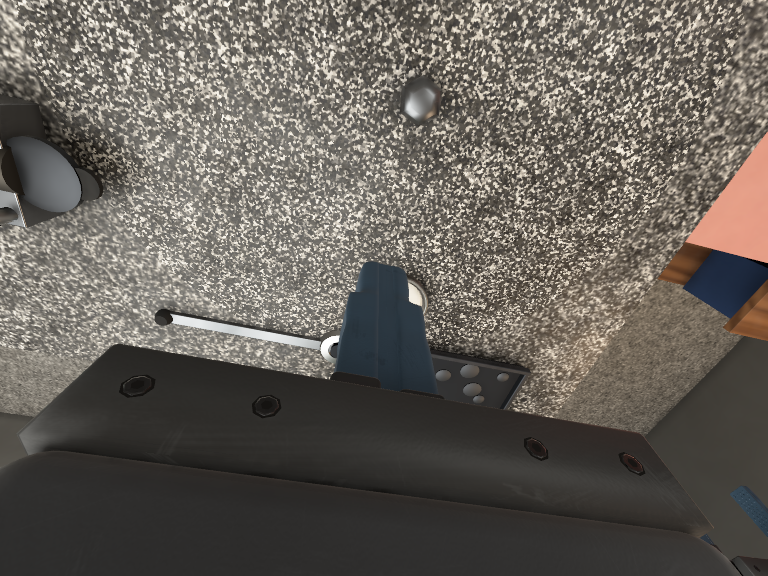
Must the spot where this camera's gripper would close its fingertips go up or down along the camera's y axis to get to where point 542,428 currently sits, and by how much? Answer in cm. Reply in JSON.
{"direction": "down", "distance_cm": 3.1}

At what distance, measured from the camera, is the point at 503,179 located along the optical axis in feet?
1.35

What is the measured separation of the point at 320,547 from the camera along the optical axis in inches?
1.60

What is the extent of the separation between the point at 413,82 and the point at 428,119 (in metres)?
0.04

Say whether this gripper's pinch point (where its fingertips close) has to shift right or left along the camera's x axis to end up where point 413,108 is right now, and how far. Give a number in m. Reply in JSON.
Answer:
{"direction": "right", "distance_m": 0.033}

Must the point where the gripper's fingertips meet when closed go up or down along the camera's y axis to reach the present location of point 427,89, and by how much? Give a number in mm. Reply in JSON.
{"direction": "up", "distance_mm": 206}

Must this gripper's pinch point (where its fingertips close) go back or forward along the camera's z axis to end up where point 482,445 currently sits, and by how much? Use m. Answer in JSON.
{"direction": "back", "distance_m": 0.092}

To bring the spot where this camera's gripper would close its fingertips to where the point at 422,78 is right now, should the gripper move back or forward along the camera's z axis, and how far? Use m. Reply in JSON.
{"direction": "forward", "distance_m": 0.193}

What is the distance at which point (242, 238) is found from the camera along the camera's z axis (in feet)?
1.47

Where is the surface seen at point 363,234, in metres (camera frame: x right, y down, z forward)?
(-0.028, -0.072, 0.446)

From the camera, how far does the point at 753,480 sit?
1.39 metres

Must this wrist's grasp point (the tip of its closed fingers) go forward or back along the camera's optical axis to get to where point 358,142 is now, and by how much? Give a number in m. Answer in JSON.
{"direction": "forward", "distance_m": 0.236}

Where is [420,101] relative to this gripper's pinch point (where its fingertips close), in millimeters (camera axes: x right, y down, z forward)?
(41, -197, 200)

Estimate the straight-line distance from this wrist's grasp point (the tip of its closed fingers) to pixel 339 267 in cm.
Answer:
32.5

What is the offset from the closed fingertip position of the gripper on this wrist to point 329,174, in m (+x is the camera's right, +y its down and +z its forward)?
(-0.065, -0.137, 0.254)

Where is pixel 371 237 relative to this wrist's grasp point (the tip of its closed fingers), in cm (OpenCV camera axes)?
(-1.5, -6.6, 29.6)

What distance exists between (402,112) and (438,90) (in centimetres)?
4.3

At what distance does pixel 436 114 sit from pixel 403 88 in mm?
44

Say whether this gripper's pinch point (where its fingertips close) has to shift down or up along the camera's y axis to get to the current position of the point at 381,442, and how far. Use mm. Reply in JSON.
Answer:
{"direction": "down", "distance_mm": 29}

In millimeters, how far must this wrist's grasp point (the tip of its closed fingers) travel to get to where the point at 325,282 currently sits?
341
